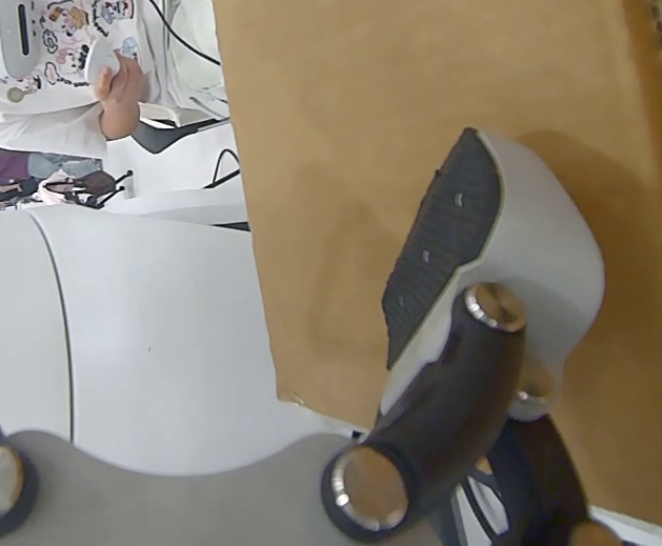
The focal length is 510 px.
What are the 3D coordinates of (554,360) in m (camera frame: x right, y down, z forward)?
(0.033, 0.013, 0.092)

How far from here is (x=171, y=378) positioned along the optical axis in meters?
0.27

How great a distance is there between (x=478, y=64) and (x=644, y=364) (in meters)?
0.06

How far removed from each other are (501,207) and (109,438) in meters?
0.23

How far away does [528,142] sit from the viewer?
0.359ft

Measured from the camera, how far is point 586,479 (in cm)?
12.6

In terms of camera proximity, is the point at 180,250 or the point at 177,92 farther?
the point at 177,92

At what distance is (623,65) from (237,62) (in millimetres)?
121

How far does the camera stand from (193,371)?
275 mm

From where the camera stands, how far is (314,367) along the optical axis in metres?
0.18

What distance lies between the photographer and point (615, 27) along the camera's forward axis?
0.299 ft

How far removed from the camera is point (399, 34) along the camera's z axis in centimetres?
12.1

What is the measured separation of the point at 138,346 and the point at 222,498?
0.22 m

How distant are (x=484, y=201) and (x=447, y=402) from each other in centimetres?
3.3

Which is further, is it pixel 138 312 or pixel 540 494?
pixel 138 312

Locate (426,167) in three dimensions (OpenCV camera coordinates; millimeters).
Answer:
(22, -25, 128)

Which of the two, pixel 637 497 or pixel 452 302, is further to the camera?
pixel 637 497

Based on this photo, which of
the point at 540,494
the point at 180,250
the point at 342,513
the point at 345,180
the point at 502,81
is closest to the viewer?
the point at 342,513

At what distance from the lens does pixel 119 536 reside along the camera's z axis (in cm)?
5.6

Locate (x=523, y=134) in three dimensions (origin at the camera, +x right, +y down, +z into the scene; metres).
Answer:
(0.038, -0.028, 0.109)

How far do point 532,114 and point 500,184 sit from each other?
2.8 cm

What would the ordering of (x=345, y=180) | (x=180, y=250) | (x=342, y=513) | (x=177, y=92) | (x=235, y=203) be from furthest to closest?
1. (x=177, y=92)
2. (x=235, y=203)
3. (x=180, y=250)
4. (x=345, y=180)
5. (x=342, y=513)

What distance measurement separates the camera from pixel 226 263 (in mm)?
305
